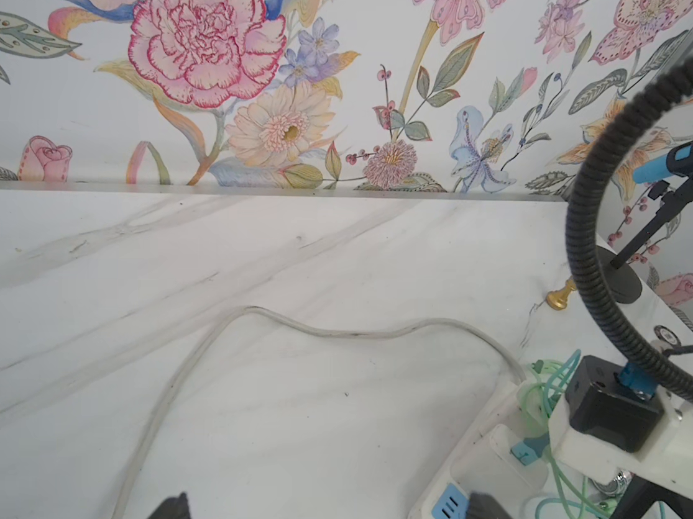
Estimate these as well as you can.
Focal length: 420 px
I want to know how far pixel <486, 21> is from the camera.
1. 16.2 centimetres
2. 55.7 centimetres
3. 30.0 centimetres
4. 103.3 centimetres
2.
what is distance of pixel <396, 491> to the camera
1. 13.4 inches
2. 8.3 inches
1.
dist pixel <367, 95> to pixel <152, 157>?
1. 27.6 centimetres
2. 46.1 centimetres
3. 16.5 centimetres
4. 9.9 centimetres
1.
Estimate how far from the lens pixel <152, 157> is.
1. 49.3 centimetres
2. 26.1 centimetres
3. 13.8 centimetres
1.
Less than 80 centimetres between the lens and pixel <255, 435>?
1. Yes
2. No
1.
